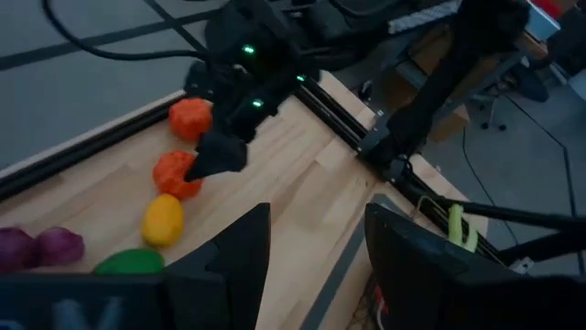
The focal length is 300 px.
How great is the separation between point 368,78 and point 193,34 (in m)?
1.353

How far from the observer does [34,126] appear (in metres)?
1.228

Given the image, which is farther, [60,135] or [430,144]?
[430,144]

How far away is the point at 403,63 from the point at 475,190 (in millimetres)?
1268

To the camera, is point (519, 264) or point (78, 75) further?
point (78, 75)

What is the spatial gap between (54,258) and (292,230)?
0.338 m

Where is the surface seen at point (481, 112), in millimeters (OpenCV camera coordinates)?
(2174, -648, 3433)

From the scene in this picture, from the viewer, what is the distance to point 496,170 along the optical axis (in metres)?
2.877

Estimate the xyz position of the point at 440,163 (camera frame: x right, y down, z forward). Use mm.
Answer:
(1241, -36, 2512)

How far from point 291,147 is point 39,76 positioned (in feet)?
4.628

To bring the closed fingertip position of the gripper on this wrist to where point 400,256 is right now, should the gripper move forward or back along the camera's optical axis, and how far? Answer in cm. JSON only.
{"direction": "back", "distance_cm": 3.1}

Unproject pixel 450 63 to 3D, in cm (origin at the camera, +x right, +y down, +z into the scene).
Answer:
(25.4, -17.0, 48.1)

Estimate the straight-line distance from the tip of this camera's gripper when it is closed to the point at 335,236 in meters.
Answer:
0.483

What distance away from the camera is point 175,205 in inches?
16.52

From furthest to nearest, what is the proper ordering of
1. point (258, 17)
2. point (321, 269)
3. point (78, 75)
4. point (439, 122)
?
1. point (439, 122)
2. point (78, 75)
3. point (321, 269)
4. point (258, 17)

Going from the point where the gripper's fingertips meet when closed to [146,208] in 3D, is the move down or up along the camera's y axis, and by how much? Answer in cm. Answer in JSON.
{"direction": "down", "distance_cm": 4.2}

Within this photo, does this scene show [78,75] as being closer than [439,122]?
Yes

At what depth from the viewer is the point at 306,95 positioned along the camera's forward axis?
736 mm

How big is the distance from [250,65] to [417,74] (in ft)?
7.181

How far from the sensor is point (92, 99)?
4.609ft

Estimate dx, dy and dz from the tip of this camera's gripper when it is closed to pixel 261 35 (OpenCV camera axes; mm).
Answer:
(-43, -148, 178)

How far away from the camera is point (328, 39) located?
316mm

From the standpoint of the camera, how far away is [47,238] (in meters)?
0.332

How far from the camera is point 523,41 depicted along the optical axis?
1.745 m

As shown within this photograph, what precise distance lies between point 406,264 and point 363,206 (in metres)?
0.585

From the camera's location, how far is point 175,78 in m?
1.695

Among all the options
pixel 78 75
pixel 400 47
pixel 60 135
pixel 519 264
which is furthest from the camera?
pixel 400 47
